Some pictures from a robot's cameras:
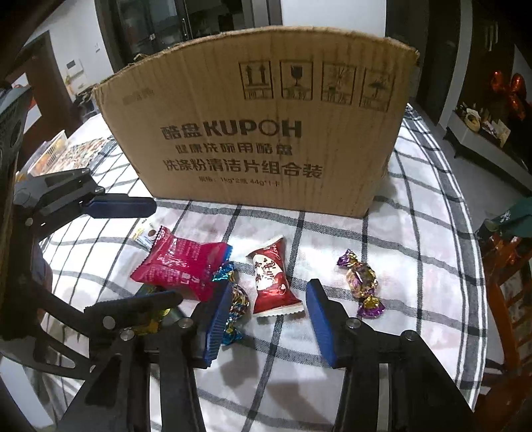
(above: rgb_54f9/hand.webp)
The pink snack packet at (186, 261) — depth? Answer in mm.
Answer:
The camera is 140 millimeters from the pink snack packet at (186, 261).
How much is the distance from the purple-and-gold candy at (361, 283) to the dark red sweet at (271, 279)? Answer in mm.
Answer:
About 63 millimeters apart.
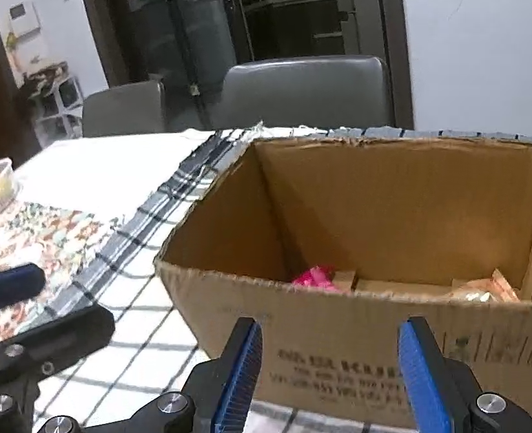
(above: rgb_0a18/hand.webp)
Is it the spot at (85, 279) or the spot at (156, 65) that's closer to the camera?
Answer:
The spot at (85, 279) is nearer the lens.
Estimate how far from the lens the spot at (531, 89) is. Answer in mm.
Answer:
1071 millimeters, roughly.
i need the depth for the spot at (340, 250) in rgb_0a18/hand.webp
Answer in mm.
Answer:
I'd estimate 352 millimeters.
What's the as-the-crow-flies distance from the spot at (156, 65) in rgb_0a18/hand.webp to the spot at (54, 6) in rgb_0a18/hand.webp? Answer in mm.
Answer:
I'd say 795 millimeters.
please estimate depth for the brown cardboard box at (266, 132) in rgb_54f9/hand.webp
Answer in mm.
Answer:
The depth is 119 millimeters.
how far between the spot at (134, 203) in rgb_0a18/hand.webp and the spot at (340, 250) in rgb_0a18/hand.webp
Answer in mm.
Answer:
roughly 409 millimeters
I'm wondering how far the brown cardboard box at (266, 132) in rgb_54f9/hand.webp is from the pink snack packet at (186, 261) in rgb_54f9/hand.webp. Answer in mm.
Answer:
Approximately 105 millimeters.
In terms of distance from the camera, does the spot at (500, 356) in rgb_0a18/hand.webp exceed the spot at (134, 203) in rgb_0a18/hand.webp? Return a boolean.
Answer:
false
